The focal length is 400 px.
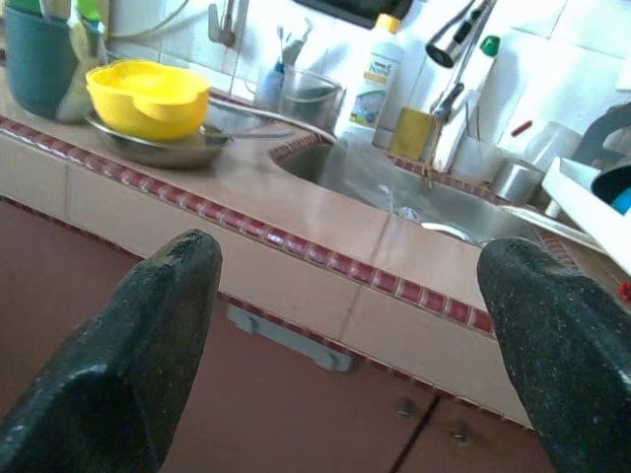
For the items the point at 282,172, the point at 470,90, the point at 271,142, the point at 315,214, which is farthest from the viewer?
the point at 470,90

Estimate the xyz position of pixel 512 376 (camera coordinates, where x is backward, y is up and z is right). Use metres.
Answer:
(-0.087, -0.032, 0.043)

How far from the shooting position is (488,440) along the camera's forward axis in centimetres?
38.9

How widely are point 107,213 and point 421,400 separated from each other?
1.169ft

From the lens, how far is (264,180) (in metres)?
0.430

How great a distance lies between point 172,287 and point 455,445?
431 mm

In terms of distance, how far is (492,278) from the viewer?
95 millimetres

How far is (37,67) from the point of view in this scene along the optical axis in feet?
1.224

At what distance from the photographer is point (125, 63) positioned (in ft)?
1.364

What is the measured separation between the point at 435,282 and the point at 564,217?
0.470 metres

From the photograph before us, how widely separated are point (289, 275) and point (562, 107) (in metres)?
0.672

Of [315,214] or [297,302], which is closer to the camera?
[297,302]

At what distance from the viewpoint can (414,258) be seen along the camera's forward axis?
0.357 m

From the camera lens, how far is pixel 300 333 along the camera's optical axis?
343 mm

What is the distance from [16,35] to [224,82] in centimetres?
55.1

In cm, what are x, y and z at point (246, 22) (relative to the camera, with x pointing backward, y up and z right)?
(-83.1, 44.1, -14.7)

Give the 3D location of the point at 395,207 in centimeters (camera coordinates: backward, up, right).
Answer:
(-73.5, 4.4, 14.8)

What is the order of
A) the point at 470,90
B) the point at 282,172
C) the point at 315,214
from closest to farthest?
the point at 315,214, the point at 282,172, the point at 470,90

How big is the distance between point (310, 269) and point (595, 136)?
63.2 cm

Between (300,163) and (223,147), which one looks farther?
(300,163)

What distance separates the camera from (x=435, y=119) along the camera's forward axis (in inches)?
29.86

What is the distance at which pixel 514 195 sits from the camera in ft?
2.372

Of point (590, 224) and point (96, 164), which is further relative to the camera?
point (590, 224)
